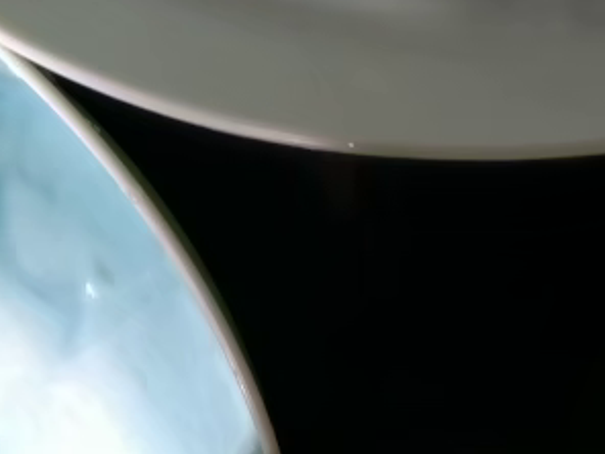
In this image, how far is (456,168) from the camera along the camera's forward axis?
0.086m

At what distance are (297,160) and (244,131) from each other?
0.013m

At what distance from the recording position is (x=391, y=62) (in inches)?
3.19

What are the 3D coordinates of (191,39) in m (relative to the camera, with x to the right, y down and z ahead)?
(-0.014, -0.023, 0.085)

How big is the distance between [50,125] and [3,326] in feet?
0.113

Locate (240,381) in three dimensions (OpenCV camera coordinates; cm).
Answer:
(-0.9, 2.2, 9.4)

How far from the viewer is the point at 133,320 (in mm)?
99

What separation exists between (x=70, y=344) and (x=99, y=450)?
0.061ft

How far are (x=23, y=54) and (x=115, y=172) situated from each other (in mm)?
20

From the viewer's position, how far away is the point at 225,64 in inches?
3.28

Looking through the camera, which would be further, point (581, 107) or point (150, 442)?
point (150, 442)

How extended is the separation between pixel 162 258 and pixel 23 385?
0.117 ft

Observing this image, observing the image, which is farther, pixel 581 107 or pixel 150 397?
pixel 150 397

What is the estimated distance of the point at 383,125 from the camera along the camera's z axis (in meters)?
0.078

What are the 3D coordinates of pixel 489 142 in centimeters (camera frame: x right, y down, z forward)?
(2.1, -0.9, 7.6)

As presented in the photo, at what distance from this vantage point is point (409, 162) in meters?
0.087

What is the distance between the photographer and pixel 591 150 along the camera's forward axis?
7.5cm

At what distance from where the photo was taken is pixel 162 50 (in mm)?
84

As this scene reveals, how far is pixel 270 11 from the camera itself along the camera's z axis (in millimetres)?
85
